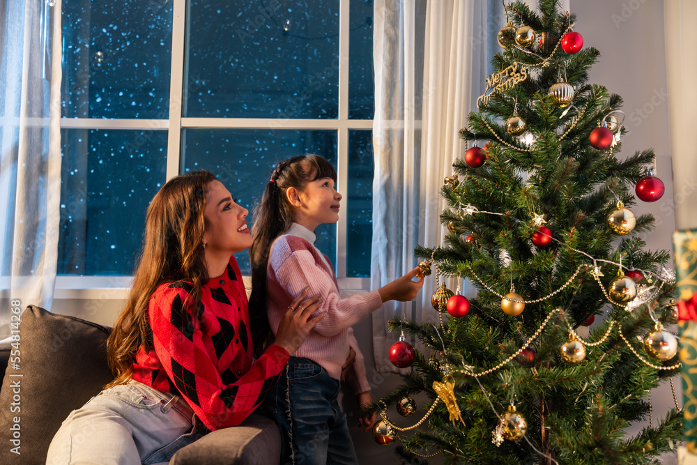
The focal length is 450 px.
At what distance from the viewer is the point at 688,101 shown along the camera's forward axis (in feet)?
5.51

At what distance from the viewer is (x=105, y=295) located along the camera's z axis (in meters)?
1.96

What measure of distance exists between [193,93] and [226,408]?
158 cm

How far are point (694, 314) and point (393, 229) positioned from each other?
1.18 metres

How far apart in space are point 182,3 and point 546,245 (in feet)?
6.59

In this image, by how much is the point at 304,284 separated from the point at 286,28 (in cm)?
140

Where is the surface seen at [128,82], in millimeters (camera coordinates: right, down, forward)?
(-1070, -729, 2203)

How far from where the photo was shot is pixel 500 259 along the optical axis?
4.15 feet

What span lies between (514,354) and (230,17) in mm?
2016

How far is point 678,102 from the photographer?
5.58 ft

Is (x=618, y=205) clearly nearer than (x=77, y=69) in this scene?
Yes

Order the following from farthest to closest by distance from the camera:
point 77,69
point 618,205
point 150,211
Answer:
point 77,69 > point 150,211 > point 618,205

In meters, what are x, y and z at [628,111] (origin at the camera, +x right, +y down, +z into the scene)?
(1.16, -0.50, 1.88)

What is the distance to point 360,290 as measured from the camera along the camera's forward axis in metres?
1.99

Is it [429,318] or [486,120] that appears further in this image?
[429,318]

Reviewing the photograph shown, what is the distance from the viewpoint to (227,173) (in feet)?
7.23

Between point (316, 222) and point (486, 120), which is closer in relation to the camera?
point (486, 120)

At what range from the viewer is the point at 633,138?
1.88 meters

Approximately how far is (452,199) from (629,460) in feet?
2.38

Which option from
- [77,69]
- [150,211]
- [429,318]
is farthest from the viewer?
[77,69]

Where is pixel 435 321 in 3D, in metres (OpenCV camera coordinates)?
(0.33, 0.34, 1.74)

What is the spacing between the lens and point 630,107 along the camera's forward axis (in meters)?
1.88

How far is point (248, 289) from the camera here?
6.42 ft
